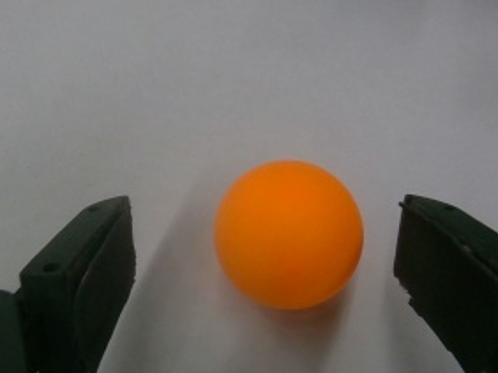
Operator: Width of the orange ball greater than 0.02 metres?
A: Yes
B: No
Robot: A: Yes
Operator: Camera-to-orange ball range?
A: 0.090 metres
B: 0.026 metres
C: 0.167 metres
D: 0.049 metres
Robot: A: 0.090 metres
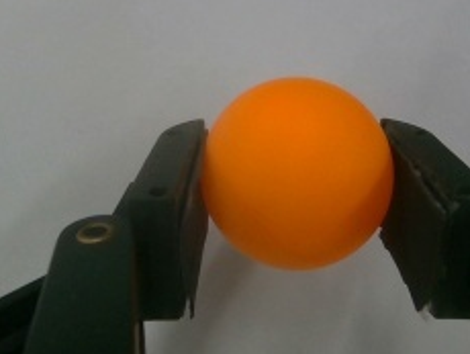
Operator: Camera-to-orange ball range?
A: 0.070 metres
B: 0.154 metres
C: 0.337 metres
D: 0.032 metres
Robot: A: 0.070 metres
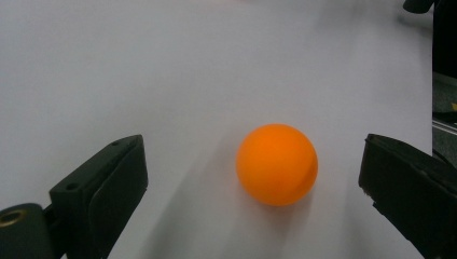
Operator: Camera-to-orange ball range?
A: 0.103 metres
B: 0.063 metres
C: 0.166 metres
D: 0.039 metres
Robot: A: 0.103 metres
